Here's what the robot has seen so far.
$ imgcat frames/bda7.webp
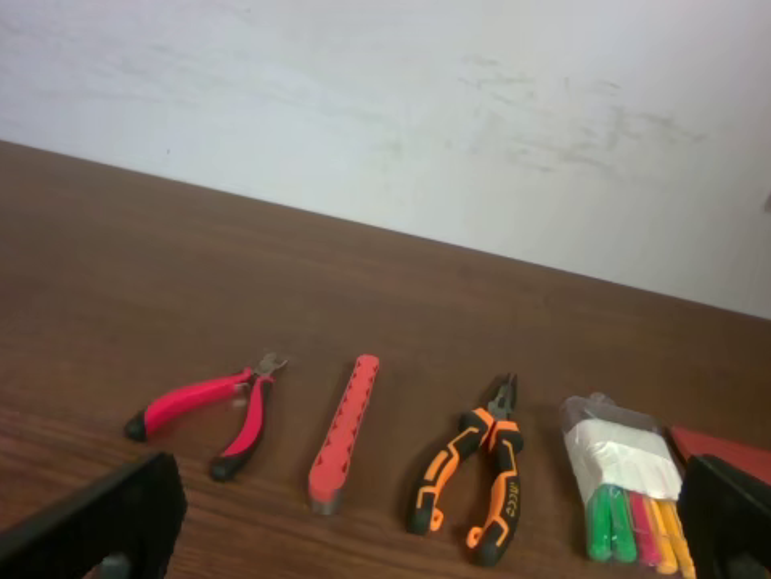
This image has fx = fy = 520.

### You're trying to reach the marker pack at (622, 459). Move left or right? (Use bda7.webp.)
right

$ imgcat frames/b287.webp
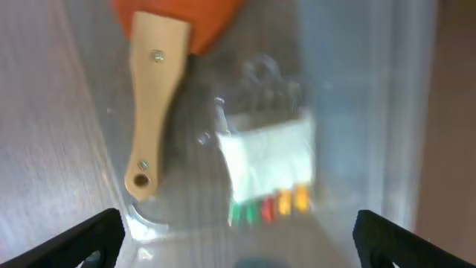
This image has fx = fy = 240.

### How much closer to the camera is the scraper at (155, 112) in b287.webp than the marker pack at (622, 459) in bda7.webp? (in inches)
5.8

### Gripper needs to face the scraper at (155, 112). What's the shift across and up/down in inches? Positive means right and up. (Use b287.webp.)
(-2.2, 0.6)

